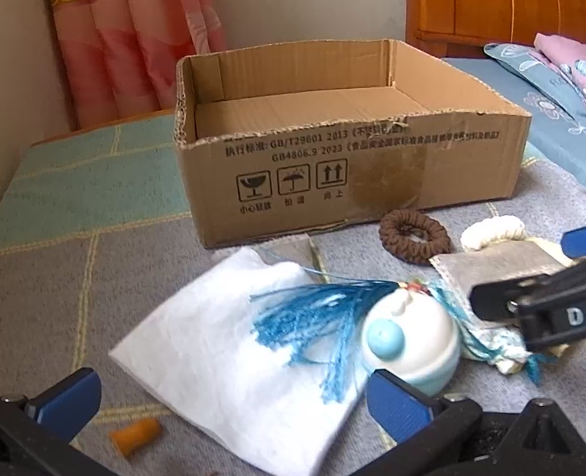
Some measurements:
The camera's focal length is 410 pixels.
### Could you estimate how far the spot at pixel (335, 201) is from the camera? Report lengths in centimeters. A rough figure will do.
27 cm

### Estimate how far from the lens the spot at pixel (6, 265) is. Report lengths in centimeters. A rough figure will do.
25 cm

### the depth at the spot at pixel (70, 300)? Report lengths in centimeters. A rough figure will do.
23 cm

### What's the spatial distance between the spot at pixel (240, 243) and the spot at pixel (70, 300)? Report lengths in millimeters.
118 mm

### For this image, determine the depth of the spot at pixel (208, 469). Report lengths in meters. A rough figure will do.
0.15 m

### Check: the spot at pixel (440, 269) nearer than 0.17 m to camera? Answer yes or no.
no

